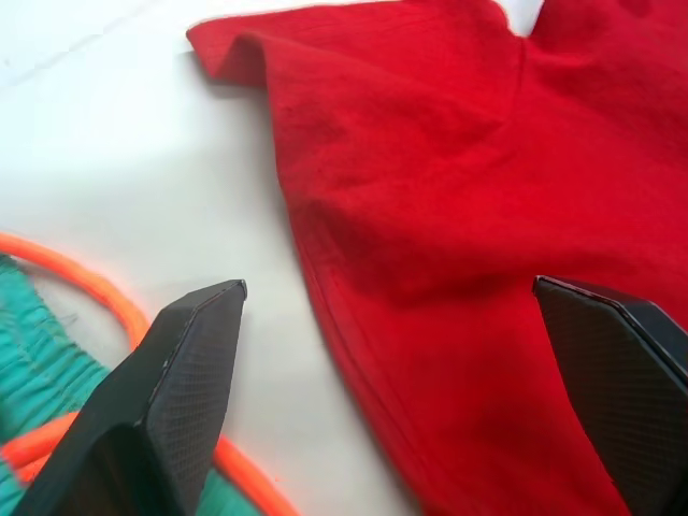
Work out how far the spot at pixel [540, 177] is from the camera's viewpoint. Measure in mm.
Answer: Around 130 mm.
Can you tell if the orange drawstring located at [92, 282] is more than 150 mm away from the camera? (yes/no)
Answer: no
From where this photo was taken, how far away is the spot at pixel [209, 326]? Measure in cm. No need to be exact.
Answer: Estimated at 8 cm.
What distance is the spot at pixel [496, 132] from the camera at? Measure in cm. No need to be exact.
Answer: Depth: 13 cm.
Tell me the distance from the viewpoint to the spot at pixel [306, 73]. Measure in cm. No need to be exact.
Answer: Close to 12 cm.
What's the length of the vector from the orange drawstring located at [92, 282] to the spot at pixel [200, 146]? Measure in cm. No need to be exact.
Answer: Approximately 5 cm.
